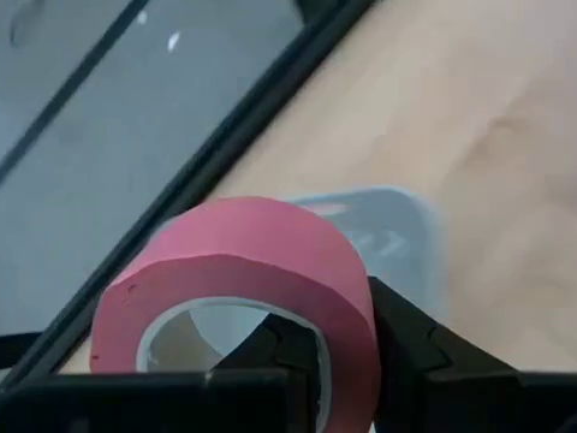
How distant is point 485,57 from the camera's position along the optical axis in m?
0.24

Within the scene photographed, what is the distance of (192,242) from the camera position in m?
0.08

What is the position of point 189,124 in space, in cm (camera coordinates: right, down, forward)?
(-32.3, -30.0, 127.8)

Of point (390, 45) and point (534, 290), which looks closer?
point (534, 290)

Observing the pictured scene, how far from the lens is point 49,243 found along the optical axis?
4.426 ft

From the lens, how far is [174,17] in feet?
4.47

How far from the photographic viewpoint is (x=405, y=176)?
241mm

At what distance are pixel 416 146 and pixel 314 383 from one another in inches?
7.96

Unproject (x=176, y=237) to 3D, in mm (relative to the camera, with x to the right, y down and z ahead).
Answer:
(-23, 4, 81)

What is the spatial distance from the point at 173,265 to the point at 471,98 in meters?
0.23

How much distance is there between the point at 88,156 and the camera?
4.483 feet

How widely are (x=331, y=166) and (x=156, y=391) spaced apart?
0.749 ft

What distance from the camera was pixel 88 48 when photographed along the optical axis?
1453 mm

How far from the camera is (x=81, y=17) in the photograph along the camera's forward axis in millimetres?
1486

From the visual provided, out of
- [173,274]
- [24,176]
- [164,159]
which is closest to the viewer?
[173,274]

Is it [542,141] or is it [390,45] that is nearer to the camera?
[542,141]

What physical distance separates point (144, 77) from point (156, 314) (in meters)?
1.46
